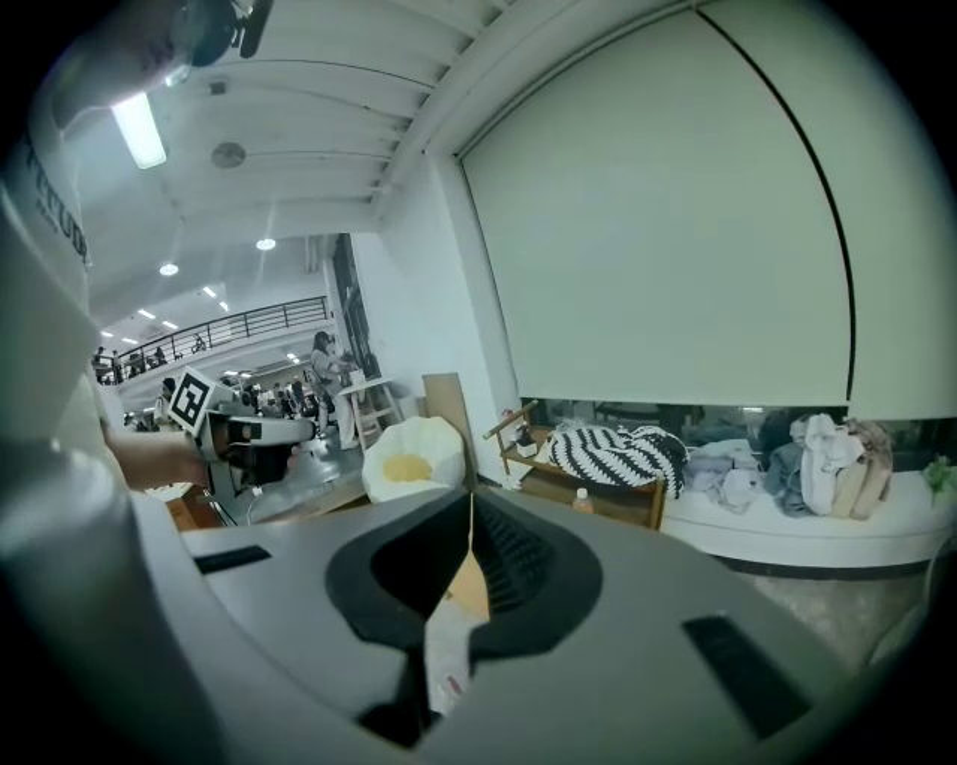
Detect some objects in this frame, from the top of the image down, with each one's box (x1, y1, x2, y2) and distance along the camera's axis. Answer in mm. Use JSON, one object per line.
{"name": "wooden chair", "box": [483, 399, 664, 530], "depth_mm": 1100}
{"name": "white egg-shaped cushion", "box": [362, 417, 465, 502], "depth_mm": 1885}
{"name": "black white striped blanket", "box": [549, 426, 688, 499], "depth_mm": 651}
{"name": "plastic bottle", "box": [571, 487, 594, 514], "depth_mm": 635}

